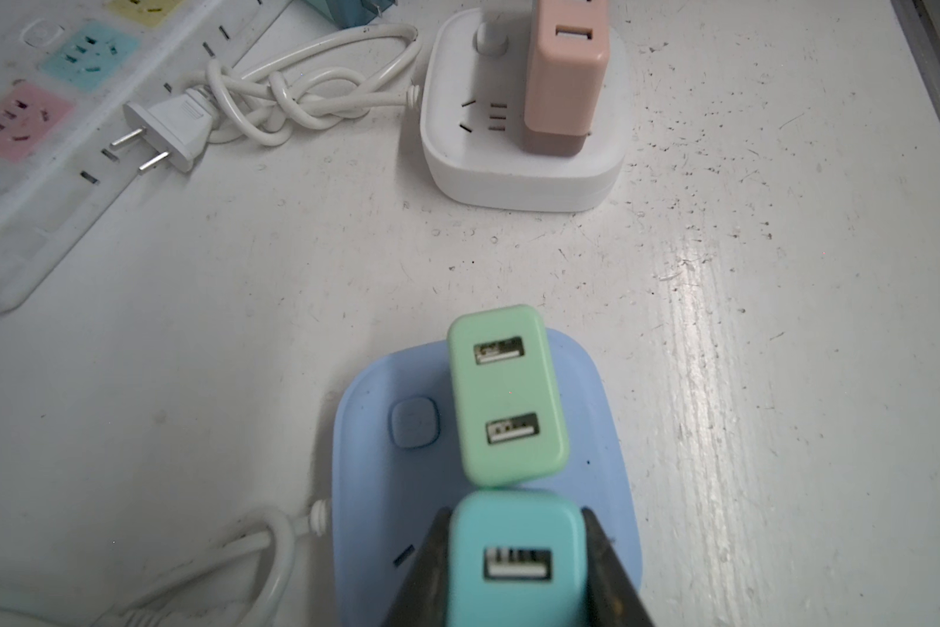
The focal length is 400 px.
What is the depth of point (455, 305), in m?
0.183
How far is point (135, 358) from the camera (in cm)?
17.3
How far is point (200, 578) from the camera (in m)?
0.147
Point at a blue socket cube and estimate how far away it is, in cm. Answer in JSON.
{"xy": [368, 504], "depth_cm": 12.7}
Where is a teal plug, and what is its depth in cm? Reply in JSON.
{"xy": [514, 570], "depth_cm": 7.1}
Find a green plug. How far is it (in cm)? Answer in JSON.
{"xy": [505, 394], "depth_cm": 9.6}
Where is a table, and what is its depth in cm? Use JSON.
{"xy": [694, 346], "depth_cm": 17.9}
